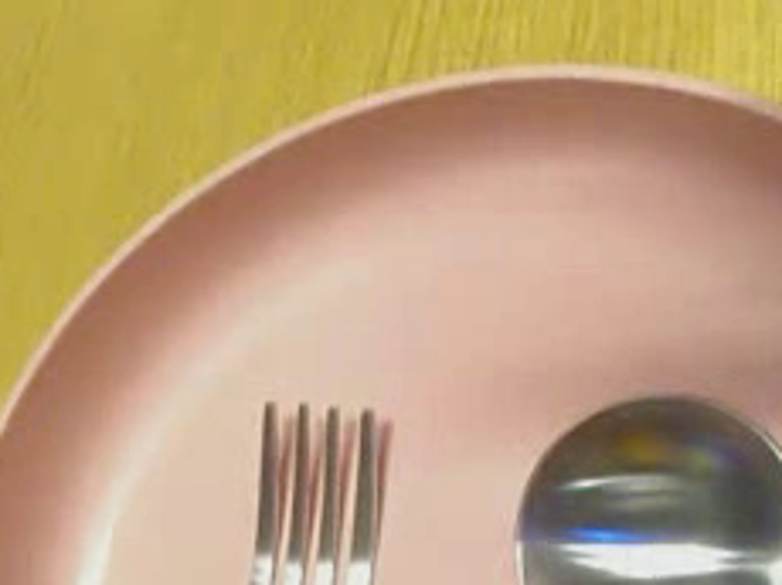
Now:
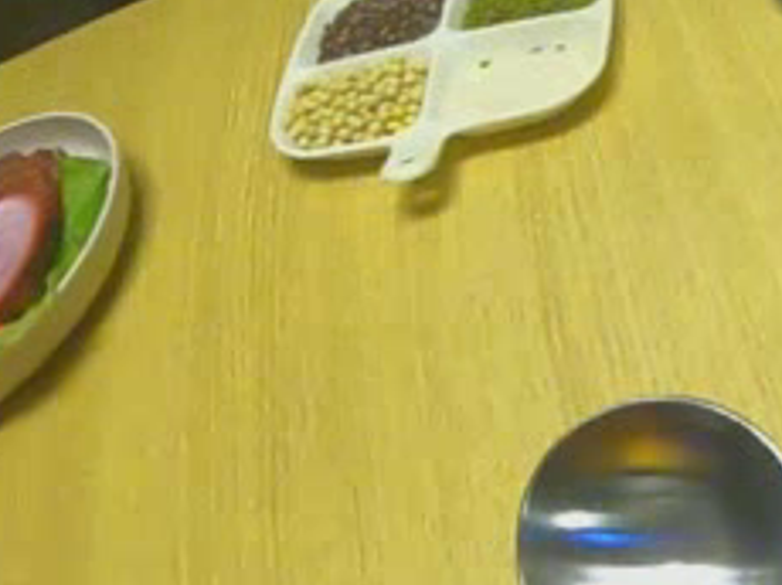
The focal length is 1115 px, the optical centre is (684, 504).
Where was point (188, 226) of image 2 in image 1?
out of view
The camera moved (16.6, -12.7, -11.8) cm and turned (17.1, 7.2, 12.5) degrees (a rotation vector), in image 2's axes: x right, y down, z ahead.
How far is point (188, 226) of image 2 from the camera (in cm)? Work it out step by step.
In image 1: out of view, so can't triangulate
Depth by eye ~ 46.2 cm
